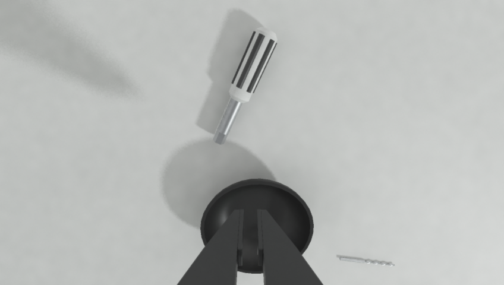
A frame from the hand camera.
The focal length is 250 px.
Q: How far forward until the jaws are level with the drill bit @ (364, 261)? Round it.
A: It's 7 centimetres.
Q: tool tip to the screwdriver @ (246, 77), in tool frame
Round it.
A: Approximately 0 centimetres left, 8 centimetres up and 6 centimetres forward.
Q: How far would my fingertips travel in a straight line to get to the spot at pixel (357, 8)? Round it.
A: 16 centimetres in a straight line.
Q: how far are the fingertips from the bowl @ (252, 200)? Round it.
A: Around 8 centimetres, I'd say.
